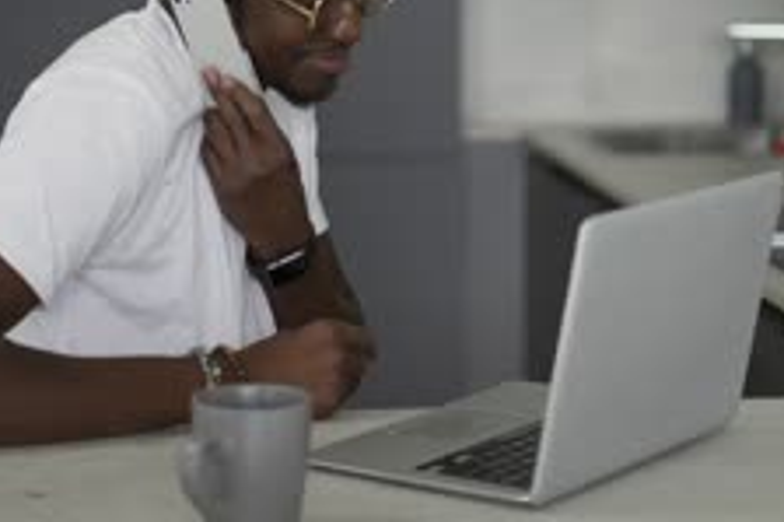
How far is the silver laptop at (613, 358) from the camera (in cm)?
163.0
